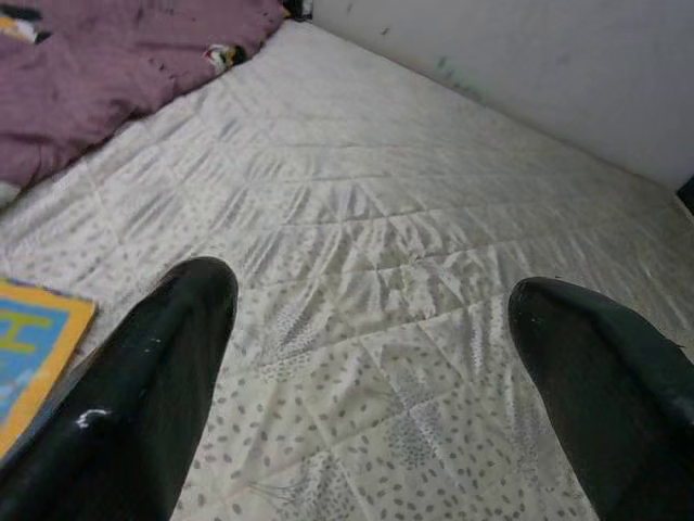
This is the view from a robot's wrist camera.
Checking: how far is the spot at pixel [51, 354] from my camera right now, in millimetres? 364
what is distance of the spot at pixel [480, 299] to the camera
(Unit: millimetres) 631
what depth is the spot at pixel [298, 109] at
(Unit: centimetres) 85
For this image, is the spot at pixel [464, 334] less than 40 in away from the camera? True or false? True.
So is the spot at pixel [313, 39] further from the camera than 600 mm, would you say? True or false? True.
